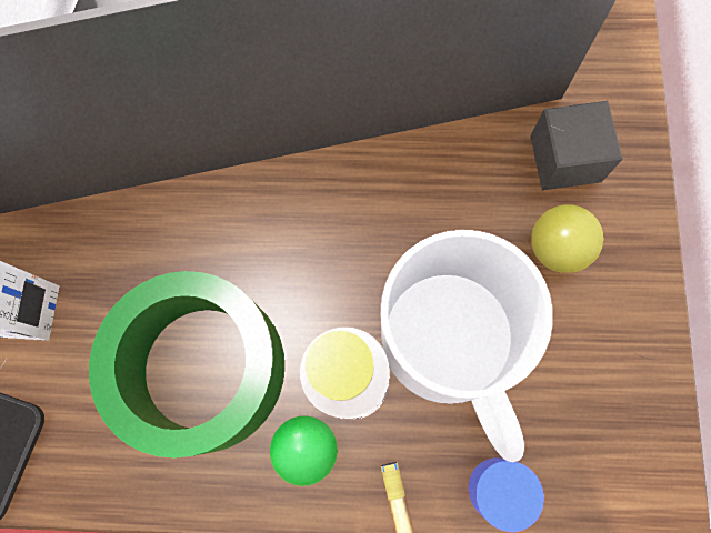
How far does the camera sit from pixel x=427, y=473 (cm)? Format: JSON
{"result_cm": 37.5}
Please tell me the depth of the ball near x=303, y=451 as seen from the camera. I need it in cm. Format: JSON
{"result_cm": 34.3}
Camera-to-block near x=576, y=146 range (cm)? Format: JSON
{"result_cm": 38.0}
